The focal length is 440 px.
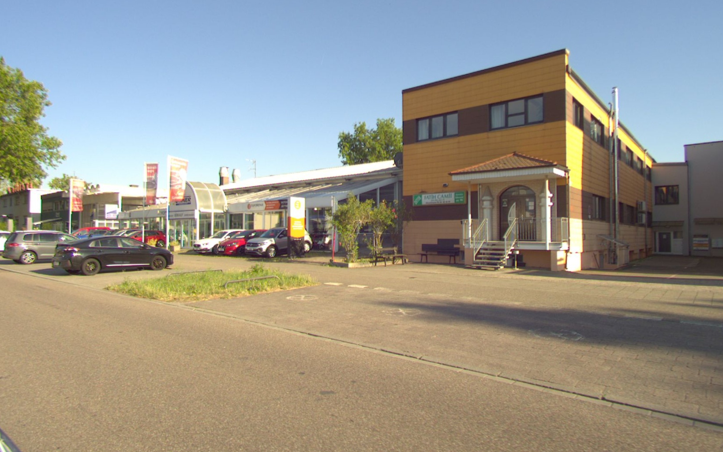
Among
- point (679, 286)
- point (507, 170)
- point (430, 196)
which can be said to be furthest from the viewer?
point (430, 196)

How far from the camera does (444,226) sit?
72.1ft

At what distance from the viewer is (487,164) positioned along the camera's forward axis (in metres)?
18.8

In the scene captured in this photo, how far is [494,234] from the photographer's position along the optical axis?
67.1 ft

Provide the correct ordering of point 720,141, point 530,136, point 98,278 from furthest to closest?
point 720,141
point 530,136
point 98,278

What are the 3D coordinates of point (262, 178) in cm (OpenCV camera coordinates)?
(-988, -458, 4337)

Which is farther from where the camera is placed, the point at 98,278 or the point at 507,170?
the point at 507,170

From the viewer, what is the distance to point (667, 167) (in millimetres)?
39767

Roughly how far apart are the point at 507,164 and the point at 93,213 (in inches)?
1874

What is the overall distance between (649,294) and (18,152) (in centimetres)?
4794

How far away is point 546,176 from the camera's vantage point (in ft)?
58.7

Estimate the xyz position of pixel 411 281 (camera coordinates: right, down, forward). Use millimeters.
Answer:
(1393, 1499, 12407)

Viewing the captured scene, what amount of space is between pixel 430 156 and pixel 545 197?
6021 millimetres

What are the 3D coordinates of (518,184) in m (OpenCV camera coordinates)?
(7.08, -1.84, 20.06)

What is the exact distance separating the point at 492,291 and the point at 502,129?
1184 centimetres

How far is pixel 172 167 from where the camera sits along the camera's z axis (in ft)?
96.2

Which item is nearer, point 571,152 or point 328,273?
point 328,273

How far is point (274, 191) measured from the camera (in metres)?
33.3

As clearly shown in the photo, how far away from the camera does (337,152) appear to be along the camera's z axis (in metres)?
73.6

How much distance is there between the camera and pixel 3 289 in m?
10.3

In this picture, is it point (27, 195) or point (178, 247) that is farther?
point (27, 195)

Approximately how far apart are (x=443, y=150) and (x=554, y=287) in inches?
476

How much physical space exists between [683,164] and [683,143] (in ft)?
6.04
